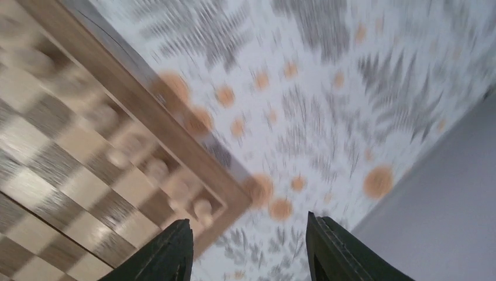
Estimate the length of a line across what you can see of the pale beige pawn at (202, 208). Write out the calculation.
Physical size ≈ 3.1 cm
Edges: (198, 199), (211, 225)
Size in pixels = √((211 - 198)² + (225 - 199)²) = 29 px
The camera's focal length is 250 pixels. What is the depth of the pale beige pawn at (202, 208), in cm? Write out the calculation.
Depth = focal length · physical size / size in pixels = 250 · 3.1 / 29 = 26.7 cm
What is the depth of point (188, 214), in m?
0.254
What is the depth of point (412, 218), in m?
0.338
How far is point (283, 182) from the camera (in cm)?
30.4
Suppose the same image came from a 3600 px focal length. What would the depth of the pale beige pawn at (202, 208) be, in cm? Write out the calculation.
Depth = focal length · physical size / size in pixels = 3600 · 3.1 / 29 = 384.8 cm
